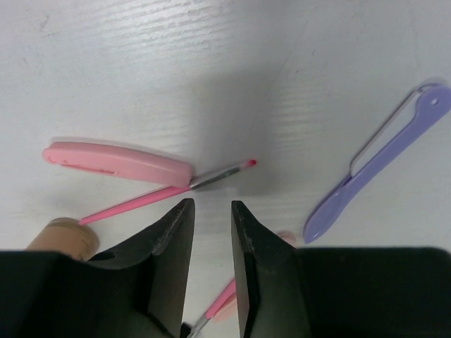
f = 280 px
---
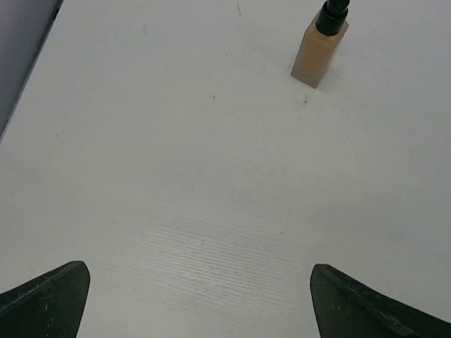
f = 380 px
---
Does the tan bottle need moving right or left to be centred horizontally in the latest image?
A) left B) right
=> A
